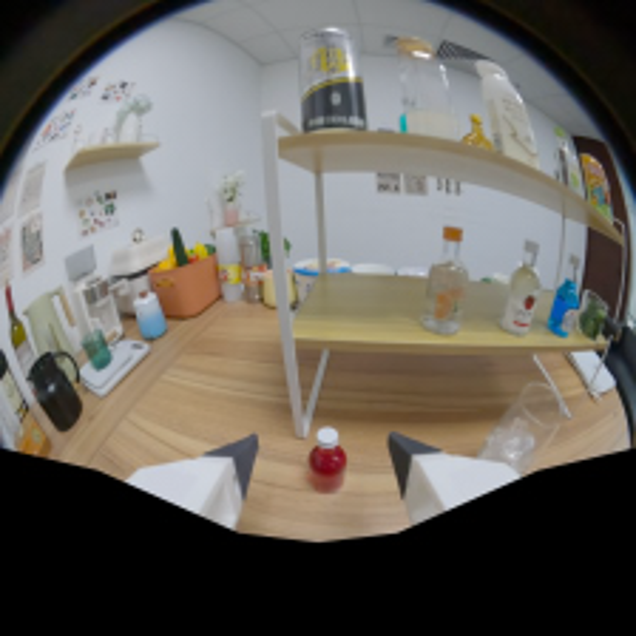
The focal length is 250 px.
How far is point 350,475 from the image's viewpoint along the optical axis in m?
0.244

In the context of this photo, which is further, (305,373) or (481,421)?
(305,373)

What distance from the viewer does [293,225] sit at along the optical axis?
6.361 ft

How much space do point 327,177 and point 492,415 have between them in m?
1.916

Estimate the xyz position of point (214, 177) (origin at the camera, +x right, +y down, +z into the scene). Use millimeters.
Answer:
(-599, -822, 1167)

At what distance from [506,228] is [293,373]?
7.495 ft

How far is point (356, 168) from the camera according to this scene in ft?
0.870

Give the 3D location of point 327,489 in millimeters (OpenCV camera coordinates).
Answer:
(10, 181, 218)

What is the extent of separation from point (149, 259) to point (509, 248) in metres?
2.476

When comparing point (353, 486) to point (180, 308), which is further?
point (180, 308)

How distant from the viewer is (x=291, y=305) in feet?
2.199

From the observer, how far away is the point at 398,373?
40.4 cm

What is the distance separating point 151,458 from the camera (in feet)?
0.803

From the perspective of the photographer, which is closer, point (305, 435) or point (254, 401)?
point (305, 435)

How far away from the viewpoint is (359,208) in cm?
178.9

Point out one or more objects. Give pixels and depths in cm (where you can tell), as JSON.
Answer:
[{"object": "red label", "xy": [521, 299], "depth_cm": 18.2}, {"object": "orange basket", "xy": [185, 285], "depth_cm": 58.1}, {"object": "clear glass cup", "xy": [521, 421]}, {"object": "blue bottle", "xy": [566, 308]}, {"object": "black kettle", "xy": [55, 390]}, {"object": "orange cap", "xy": [452, 234], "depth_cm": 17.9}]

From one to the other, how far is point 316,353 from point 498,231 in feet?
6.835

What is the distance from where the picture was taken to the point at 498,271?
5.749 ft
